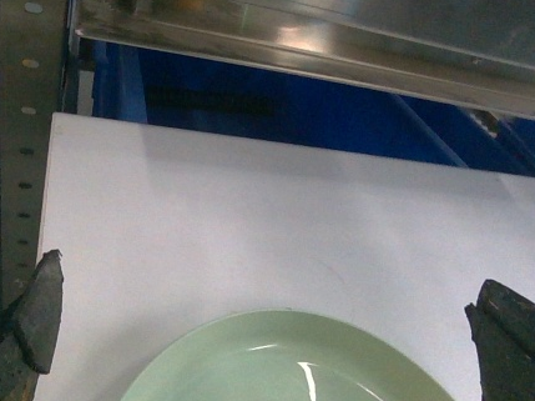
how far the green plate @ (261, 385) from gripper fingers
14 centimeters
